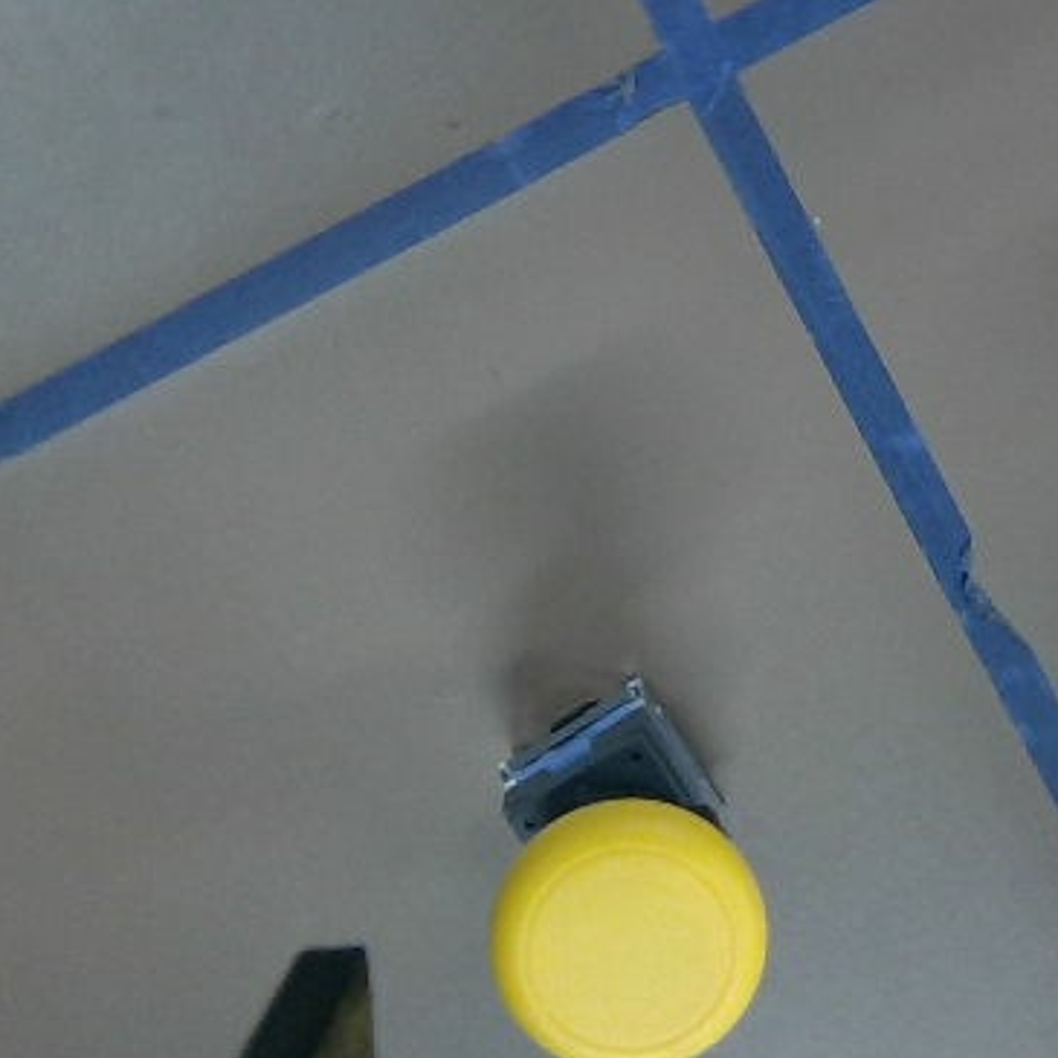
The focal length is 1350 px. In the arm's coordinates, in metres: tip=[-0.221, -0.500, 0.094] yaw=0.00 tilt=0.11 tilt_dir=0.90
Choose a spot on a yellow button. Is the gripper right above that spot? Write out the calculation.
Yellow button: pixel (630, 923)
Where the gripper would land: (747, 902)
Gap right in the image ≈ -0.016 m
Gap up in the image ≈ -0.002 m
Image right, in the arm's axes = (cos(yaw), sin(yaw)) = (cos(0.00), sin(0.00)) = (1.000, 0.000)
Image up, in the arm's axes = (-sin(yaw), cos(yaw)) = (0.000, 1.000)
Move = gap right × image right + gap up × image up = -0.016 × (1.000, 0.000) + (-0.002) × (0.000, 1.000) = (-0.016, -0.002) m
Goal = tip + move = (-0.221, -0.500) + (-0.016, -0.002) = (-0.237, -0.502) m
Distance to move = √((-0.016)² + (-0.002)²) = 0.016 m
Lined up (within 0.02 m)? 0.016 < 0.02, so yes
